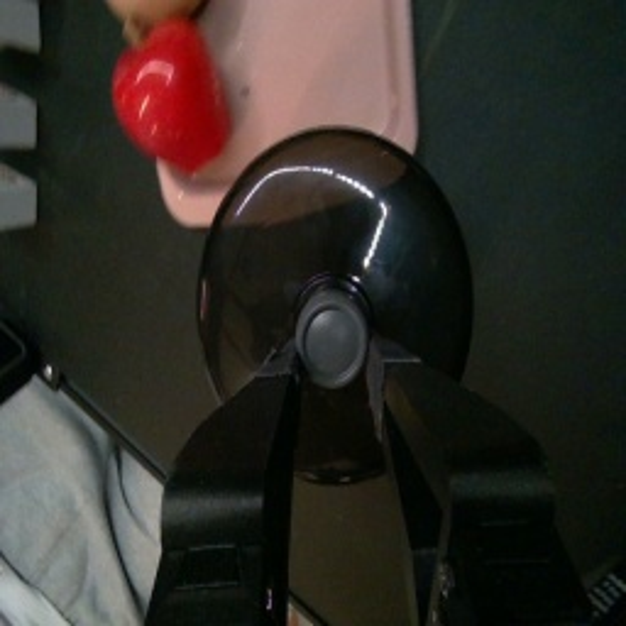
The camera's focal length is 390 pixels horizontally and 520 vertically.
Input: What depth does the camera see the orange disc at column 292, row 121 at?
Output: No orange disc in view, so I can't say.
